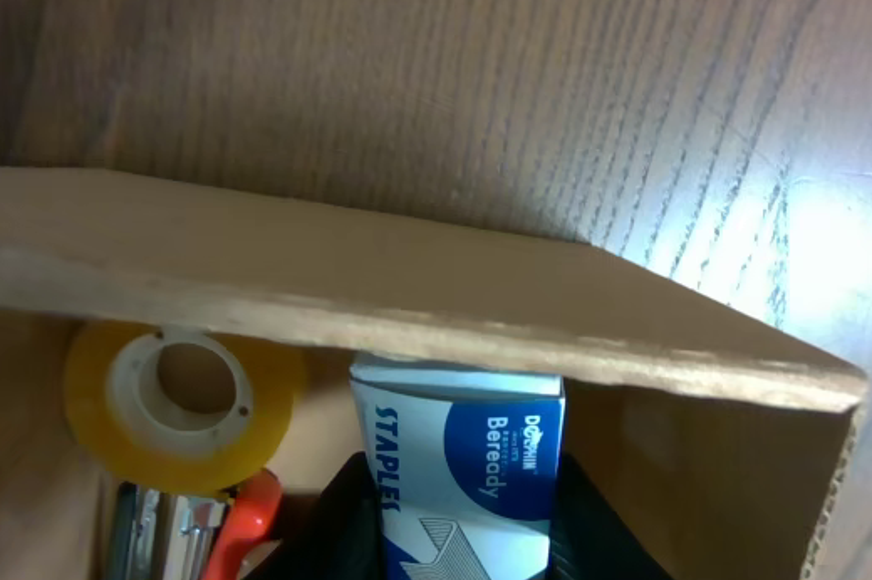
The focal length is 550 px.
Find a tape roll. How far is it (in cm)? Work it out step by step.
Pixel: (188, 451)
Opposite edges: (66, 397), (288, 425)
Apparent size = sqrt((288 - 66)^2 + (425 - 397)^2) = 224 px
Physical size: about 5.3 cm
Distance from the camera = focal length * physical size / apparent size = 550 * 5.3 / 224 = 13.0 cm
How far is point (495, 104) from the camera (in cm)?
14.5
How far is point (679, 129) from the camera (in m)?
0.15
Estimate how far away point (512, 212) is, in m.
0.15
